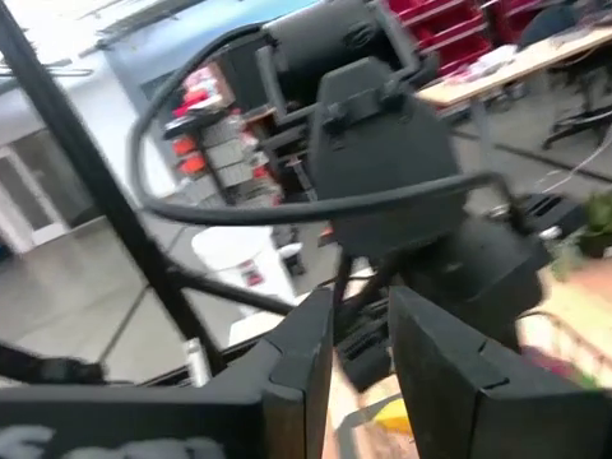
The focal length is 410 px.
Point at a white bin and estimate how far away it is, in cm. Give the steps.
Location: (233, 249)
Edge pixels: (192, 237), (283, 266)
Size in the image = √((283 - 192)² + (266 - 237)²) = 96 px
Real size ≈ 56.4 cm
Distance from the camera = focal length · real size / size in the image = 410 · 56.4 / 96 = 240.9 cm
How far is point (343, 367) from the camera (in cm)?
24.8
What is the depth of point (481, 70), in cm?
254.3
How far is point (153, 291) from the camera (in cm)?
65.7
